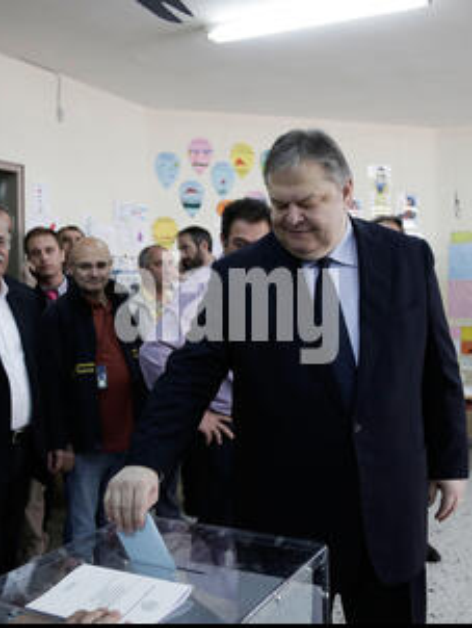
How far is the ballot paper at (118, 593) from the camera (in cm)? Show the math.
Edges: (26, 608), (191, 586)
Actual size: about 21.8 cm
Size in pixels = sqrt((191 - 26)^2 + (608 - 586)^2) = 166 px
Focal length: about 660 px
Distance = focal length * actual size / size in pixels = 660 * 21.8 / 166 = 86.7 cm
